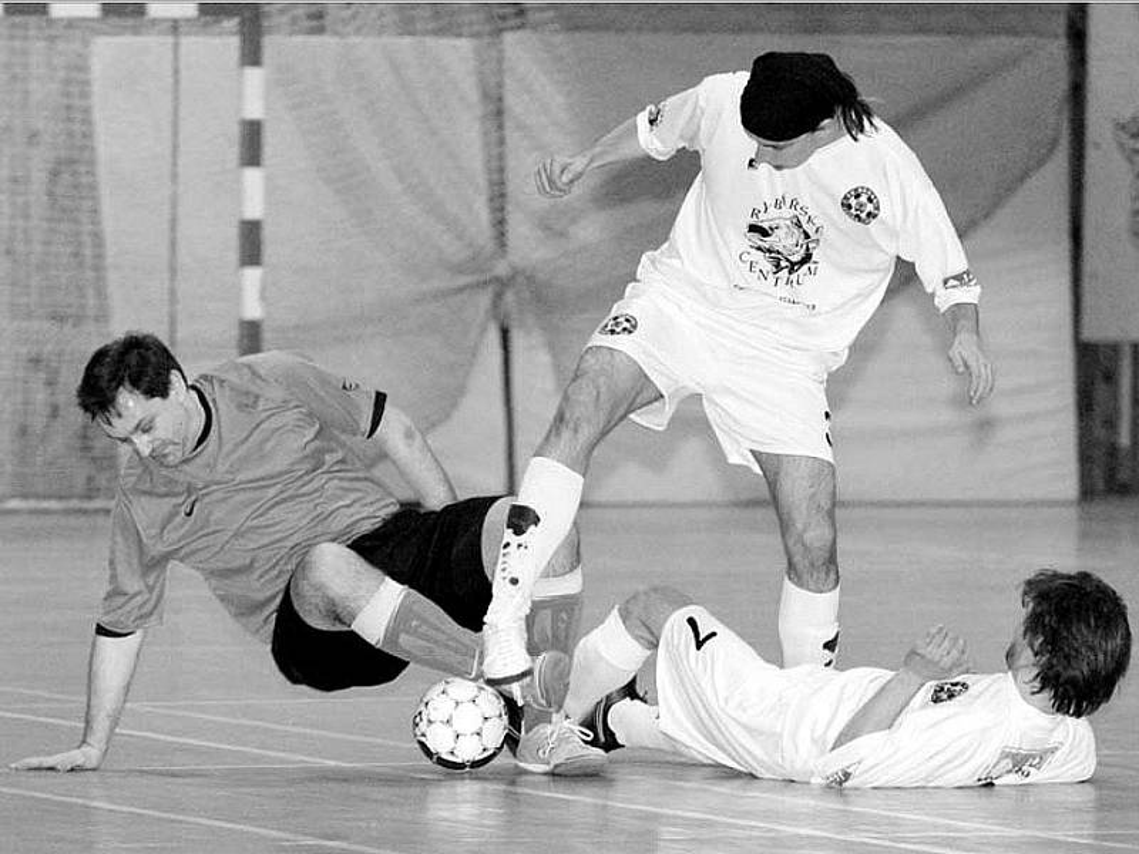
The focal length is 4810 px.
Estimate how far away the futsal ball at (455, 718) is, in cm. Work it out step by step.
Endpoints: (411, 725), (510, 725)
Actual size ≈ 23.2 cm
Apparent size = 510 - 411 = 99 px
Distance = focal length × actual size / apparent size = 4810 × 23.2 / 99 = 1127.2 cm
